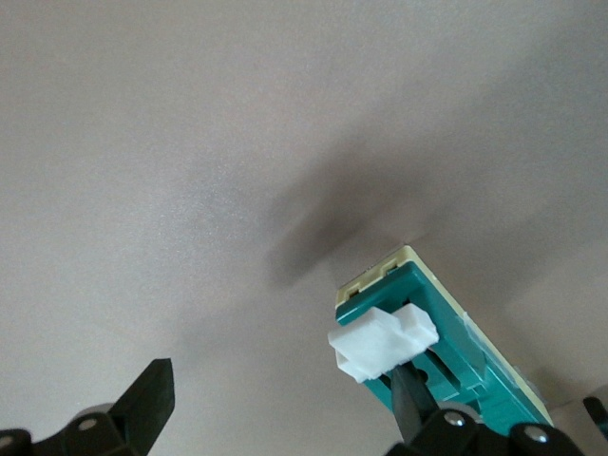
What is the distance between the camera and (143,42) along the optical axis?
6.21 inches

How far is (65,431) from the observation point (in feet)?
0.329

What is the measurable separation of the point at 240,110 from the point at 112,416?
125 mm

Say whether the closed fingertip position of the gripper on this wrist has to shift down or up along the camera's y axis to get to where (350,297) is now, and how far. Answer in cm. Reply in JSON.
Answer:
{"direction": "up", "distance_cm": 2.7}

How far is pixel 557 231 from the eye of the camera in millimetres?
158

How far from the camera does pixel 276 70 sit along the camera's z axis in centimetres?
15.3

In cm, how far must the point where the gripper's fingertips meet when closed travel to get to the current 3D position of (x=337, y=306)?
3.7

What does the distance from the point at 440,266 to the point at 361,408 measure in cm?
10.4

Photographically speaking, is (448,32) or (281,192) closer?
(448,32)

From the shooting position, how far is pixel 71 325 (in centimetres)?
23.4

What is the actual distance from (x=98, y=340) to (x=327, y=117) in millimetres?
202

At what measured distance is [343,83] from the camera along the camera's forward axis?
0.150 metres

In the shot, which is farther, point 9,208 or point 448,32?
point 9,208

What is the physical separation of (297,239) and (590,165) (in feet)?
0.417

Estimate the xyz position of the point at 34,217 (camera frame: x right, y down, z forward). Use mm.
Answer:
(-153, -7, 205)

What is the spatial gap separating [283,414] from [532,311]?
15.6 centimetres

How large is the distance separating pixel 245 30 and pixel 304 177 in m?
0.065

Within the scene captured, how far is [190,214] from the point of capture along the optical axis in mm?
187

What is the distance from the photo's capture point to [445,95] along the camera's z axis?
5.73 inches

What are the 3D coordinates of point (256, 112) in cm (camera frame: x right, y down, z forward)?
(-2.2, -5.1, 16.1)

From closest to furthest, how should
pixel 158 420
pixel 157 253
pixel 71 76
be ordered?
pixel 158 420
pixel 71 76
pixel 157 253

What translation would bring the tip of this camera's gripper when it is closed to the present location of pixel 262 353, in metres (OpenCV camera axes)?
(-0.015, 0.013, 0.051)

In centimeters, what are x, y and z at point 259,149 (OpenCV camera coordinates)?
(-2.1, -3.6, 16.7)

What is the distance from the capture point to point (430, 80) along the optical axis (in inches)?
5.68

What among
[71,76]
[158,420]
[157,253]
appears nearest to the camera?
[158,420]

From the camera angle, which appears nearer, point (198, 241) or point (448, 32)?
point (448, 32)

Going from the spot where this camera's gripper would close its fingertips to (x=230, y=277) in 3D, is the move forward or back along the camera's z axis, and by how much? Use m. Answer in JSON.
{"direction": "forward", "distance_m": 0.034}
